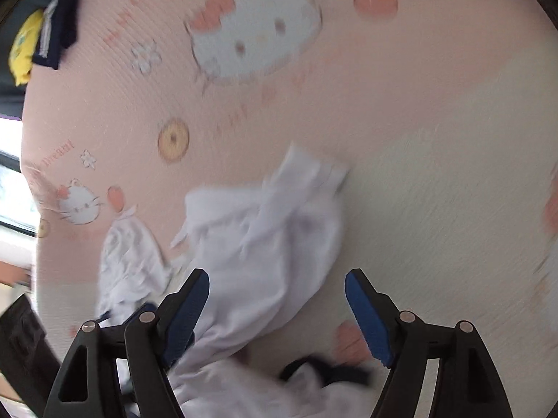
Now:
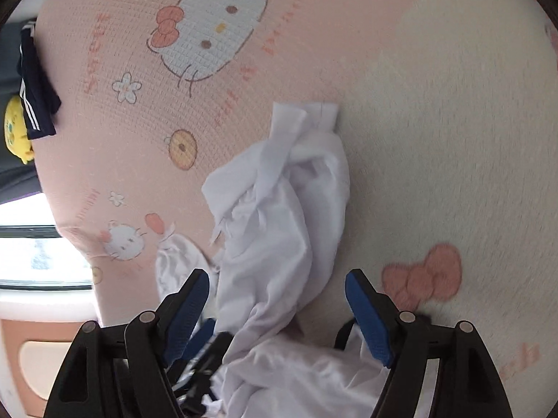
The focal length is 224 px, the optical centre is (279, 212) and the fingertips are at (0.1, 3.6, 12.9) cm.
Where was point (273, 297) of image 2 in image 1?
[238, 325]
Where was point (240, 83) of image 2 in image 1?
[256, 101]
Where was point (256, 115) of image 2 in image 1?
[260, 140]
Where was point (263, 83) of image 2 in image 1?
[279, 112]
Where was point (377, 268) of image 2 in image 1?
[336, 322]
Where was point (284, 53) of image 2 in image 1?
[311, 92]
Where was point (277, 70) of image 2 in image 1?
[297, 105]
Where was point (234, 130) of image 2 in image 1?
[234, 145]
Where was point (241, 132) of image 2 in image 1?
[240, 150]
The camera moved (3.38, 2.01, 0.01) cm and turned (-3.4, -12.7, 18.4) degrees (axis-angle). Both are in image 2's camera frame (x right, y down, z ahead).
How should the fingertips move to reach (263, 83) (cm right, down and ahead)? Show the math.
Match in image 1: (279, 112)
Lens distortion: noticeable, but triangulation still works here
With the camera's turn undone = (279, 112) rotated by (3.4, 12.7, -18.4) degrees = (294, 92)
Shift in x = 294 - 263 = 31 px
Pixels from centre = 294 - 279 = 15 px
Depth = (focal length × move right - pixels from centre × move ahead) / shift = (224 × 3.38 - 15 × 0.01) / 31 = (757.12 - 0.15) / 31 = 756.97 / 31 = 24.4 cm
Right of the camera ≈ -1.9 cm
Down from the camera ≈ -16.1 cm
Offset = (right, down, depth) - fingertips = (-1.9, -16.1, 24.4) - (0.1, 3.6, 12.9) = (-2.0, -19.7, 11.5) cm
Would closing now pinch that exact spot? no
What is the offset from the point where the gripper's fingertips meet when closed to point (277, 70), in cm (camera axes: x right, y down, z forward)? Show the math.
Match in image 1: (297, 105)
Lens distortion: noticeable, but triangulation still works here
With the camera's turn undone = (297, 105) rotated by (3.4, 12.7, -18.4) degrees = (309, 77)
Shift in x = 309 - 277 = 32 px
Pixels from centre = 309 - 279 = 30 px
Depth = (focal length × move right - pixels from centre × move ahead) / shift = (224 × 3.38 - 30 × 0.01) / 32 = (757.12 - 0.3) / 32 = 756.82 / 32 = 23.7 cm
Right of the camera ≈ -0.2 cm
Down from the camera ≈ -17.7 cm
Offset = (right, down, depth) - fingertips = (-0.2, -17.7, 23.7) - (0.1, 3.6, 12.9) = (-0.3, -21.3, 10.8) cm
Would closing now pinch that exact spot? no
